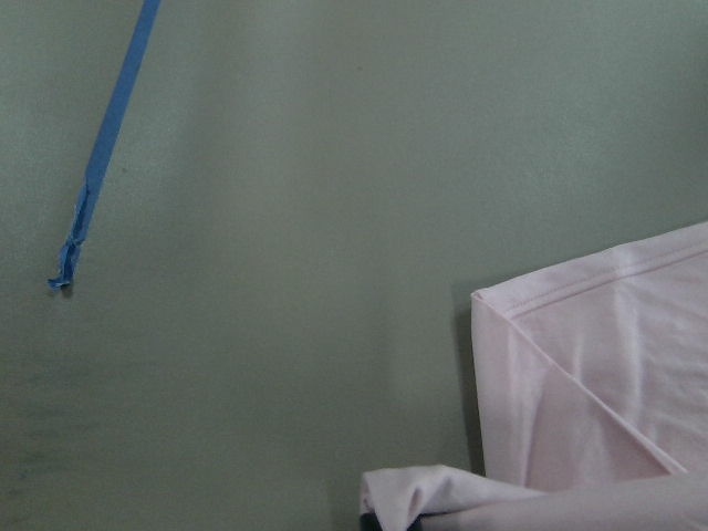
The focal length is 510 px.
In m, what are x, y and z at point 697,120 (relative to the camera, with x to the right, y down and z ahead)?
(0.180, -0.078, 0.268)

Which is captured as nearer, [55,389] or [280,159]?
[55,389]

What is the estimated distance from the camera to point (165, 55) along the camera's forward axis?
0.277 meters

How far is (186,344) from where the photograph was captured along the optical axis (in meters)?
0.222

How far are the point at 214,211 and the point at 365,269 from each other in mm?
77

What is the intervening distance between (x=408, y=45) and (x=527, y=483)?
225 millimetres

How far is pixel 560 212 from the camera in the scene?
0.248m

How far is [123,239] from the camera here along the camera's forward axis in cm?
23.9

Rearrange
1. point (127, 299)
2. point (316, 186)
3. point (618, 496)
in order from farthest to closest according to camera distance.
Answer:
point (316, 186) > point (127, 299) > point (618, 496)

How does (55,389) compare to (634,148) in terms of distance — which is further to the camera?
(634,148)

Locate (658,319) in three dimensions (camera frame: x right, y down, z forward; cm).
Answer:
(13.5, 2.3, 22.9)

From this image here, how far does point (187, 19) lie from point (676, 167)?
271 millimetres

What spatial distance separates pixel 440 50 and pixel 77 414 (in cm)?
25.1

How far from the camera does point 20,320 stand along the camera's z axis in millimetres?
225

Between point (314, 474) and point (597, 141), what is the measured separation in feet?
0.692

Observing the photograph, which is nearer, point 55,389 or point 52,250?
point 55,389

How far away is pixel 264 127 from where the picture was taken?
0.262m

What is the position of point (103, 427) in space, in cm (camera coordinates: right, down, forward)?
(-10.2, 6.5, 21.0)

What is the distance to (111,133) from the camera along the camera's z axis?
25.9 cm

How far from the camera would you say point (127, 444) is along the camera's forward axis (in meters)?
0.208

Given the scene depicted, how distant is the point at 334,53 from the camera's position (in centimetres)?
27.9

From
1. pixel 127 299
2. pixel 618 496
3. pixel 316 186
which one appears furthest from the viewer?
pixel 316 186

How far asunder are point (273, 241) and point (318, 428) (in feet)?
0.284
